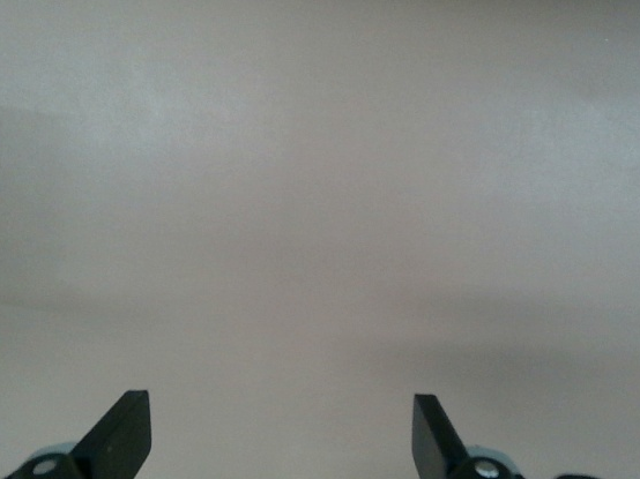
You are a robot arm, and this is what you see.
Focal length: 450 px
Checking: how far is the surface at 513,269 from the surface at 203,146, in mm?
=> 421 mm
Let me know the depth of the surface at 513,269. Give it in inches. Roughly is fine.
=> 23 in
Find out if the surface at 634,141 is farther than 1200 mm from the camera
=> Nope
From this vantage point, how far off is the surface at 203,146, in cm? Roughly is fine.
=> 55 cm
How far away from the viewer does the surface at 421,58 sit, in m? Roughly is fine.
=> 0.54 m
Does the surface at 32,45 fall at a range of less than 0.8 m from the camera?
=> Yep
